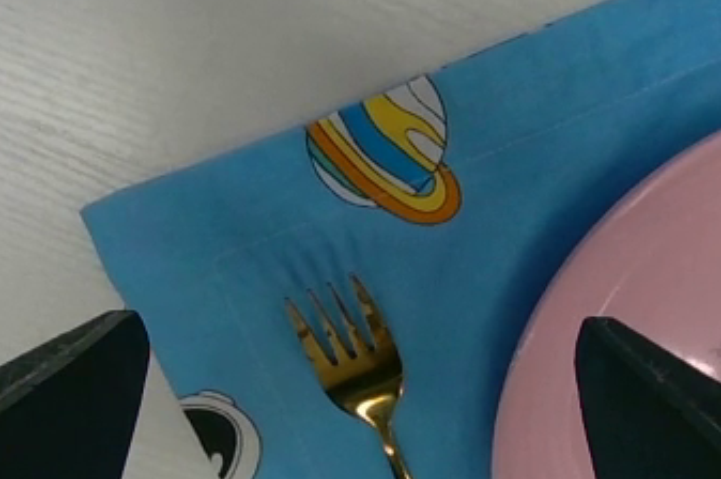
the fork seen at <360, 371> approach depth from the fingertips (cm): 3.9
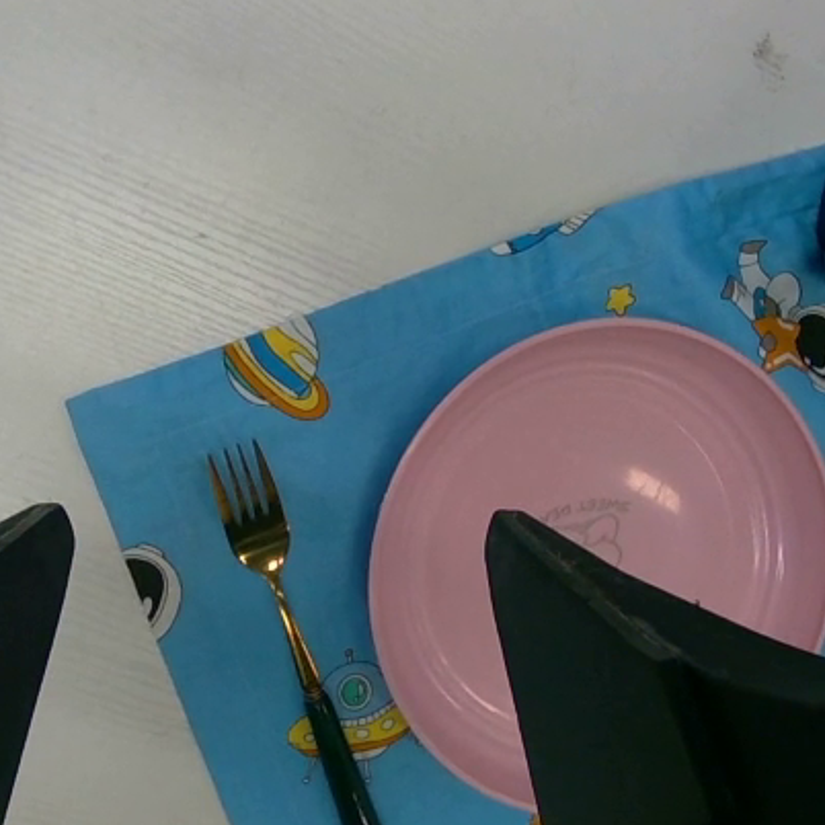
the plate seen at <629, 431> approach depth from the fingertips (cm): 12.8
